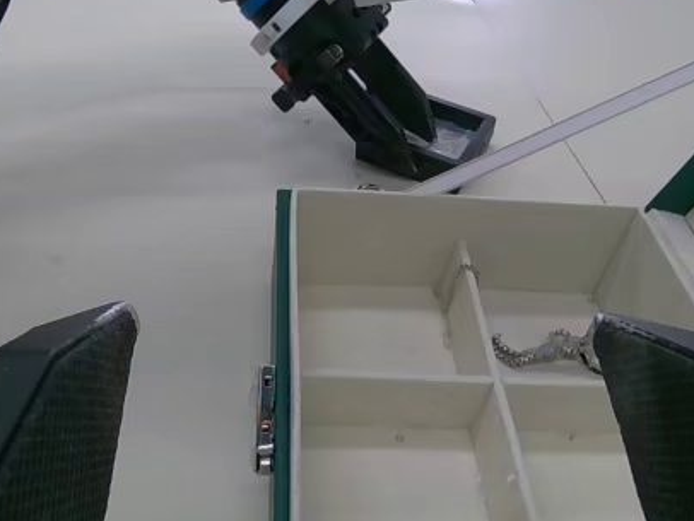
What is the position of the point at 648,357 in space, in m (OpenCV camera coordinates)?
(0.039, 0.013, 0.089)

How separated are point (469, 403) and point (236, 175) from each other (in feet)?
0.648

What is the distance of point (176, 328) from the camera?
0.304m

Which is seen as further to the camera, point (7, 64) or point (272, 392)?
point (7, 64)

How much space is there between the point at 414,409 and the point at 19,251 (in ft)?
0.684

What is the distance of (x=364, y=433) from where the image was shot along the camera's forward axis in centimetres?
27.1

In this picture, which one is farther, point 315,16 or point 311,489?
point 315,16

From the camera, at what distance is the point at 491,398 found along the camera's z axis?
0.259 metres

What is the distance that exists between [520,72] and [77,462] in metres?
0.503

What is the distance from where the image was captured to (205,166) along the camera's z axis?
0.391 metres

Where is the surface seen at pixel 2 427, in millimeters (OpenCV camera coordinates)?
(-33, 16, 62)

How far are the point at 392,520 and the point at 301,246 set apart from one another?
0.126m

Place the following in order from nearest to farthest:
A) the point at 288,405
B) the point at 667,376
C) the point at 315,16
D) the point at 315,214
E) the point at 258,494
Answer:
1. the point at 667,376
2. the point at 288,405
3. the point at 258,494
4. the point at 315,214
5. the point at 315,16

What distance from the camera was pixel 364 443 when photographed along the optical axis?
268mm

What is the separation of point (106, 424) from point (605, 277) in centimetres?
29.1

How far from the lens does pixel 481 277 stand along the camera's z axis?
0.329 meters

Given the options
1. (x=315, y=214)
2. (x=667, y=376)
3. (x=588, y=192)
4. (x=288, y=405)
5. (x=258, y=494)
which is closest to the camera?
(x=667, y=376)

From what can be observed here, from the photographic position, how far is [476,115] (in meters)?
0.436

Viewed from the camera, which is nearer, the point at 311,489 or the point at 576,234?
the point at 311,489

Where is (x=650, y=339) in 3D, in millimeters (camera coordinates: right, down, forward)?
(40, 10, 89)

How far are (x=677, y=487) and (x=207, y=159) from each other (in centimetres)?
34.9

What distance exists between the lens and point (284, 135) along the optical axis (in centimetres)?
42.4

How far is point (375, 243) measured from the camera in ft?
1.029
